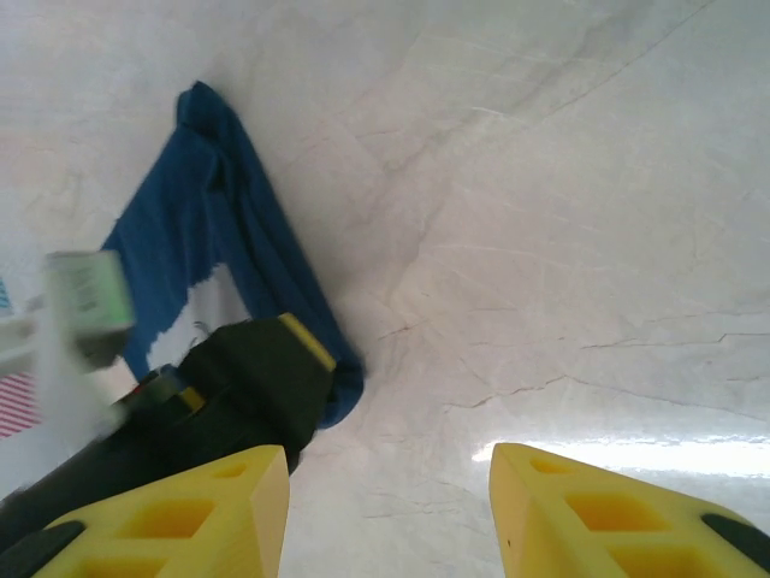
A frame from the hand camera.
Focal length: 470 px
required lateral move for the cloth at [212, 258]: Left.
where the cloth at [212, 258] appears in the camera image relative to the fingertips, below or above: Above.
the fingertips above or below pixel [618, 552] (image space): Above.
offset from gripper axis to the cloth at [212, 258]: Left: 11.5 centimetres, down: 4.8 centimetres.
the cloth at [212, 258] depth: 31.7 centimetres.
